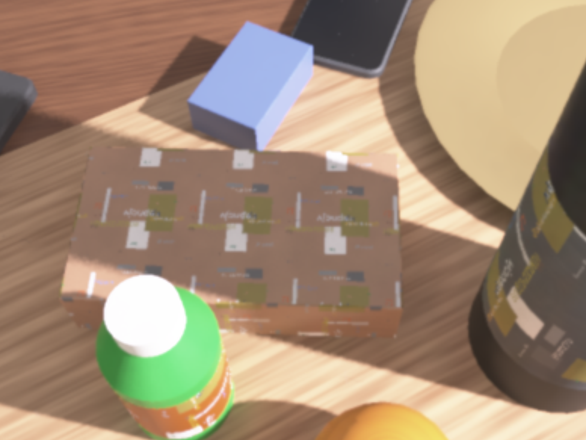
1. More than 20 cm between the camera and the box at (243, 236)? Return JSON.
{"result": true}
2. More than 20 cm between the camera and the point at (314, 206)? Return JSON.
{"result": true}
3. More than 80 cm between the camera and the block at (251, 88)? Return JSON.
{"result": false}
